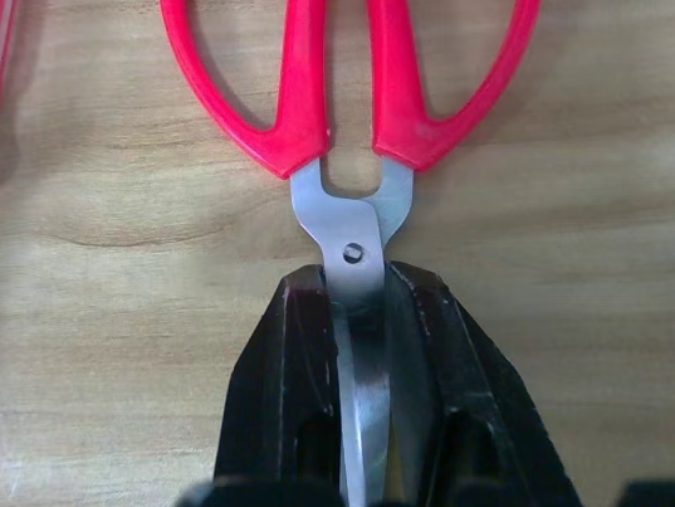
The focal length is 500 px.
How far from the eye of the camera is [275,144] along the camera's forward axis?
109 millimetres

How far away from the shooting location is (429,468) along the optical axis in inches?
2.79

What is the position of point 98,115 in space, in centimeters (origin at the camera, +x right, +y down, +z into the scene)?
(-5.9, -3.4, 11.8)

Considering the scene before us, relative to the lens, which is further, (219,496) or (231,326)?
(231,326)

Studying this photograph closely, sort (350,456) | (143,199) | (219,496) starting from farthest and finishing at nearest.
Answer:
(143,199), (350,456), (219,496)

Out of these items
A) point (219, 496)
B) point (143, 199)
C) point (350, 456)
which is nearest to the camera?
point (219, 496)

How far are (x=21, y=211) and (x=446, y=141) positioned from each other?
10.1 cm

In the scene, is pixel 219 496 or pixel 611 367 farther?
pixel 611 367

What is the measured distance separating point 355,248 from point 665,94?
0.080 m

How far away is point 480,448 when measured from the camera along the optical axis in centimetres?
6.5

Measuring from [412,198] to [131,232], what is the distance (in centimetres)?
6.5

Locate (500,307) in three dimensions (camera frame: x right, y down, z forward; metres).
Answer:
(0.035, 0.011, 0.107)

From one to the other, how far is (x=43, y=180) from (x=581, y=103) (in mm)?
128

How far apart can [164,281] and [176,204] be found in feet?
0.059

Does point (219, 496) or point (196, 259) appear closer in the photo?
point (219, 496)

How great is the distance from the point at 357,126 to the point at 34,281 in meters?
0.084

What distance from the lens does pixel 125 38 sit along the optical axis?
4.78 inches

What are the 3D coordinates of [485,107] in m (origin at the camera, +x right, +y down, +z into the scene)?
(0.032, -0.032, 0.108)

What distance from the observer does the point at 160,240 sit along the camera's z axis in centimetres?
11.3

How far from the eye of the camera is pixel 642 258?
0.354ft

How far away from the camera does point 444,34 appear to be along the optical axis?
0.384 ft

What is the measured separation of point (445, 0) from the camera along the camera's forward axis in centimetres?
11.8

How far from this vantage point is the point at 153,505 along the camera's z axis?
0.343 ft
